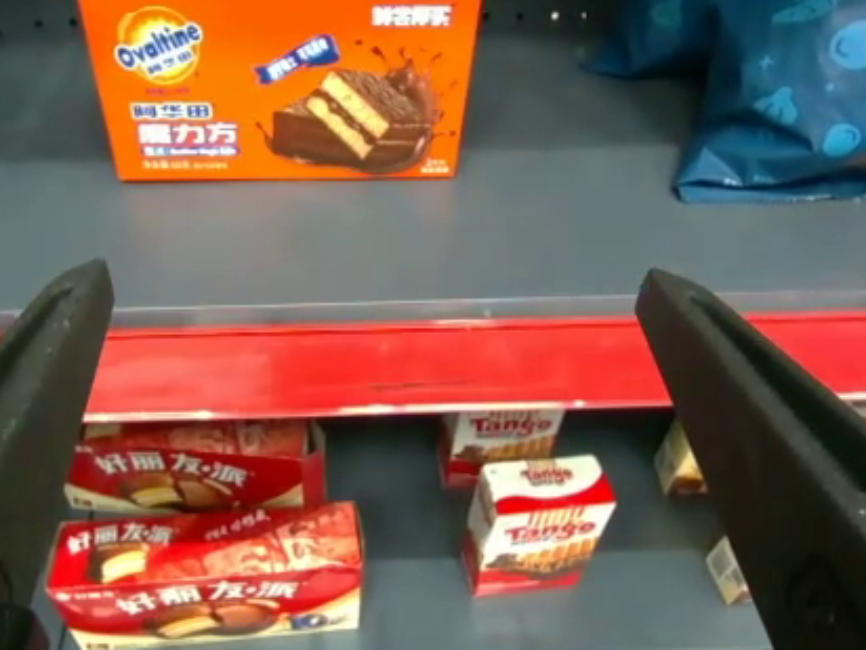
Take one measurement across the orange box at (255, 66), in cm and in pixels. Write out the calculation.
Actual span ≈ 18.8 cm
Opposite edges: (93, 66), (469, 66)
Span in the image = 469 − 93 = 376 px
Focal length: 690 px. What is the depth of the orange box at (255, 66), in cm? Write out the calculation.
Distance = focal length × actual span ÷ span in the image = 690 × 18.8 ÷ 376 = 34.5 cm
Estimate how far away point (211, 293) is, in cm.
31.3
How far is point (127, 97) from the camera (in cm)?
34.9
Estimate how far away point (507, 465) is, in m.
0.590
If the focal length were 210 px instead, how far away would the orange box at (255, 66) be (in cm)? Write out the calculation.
Distance = focal length × actual span ÷ span in the image = 210 × 18.8 ÷ 376 = 10.5 cm
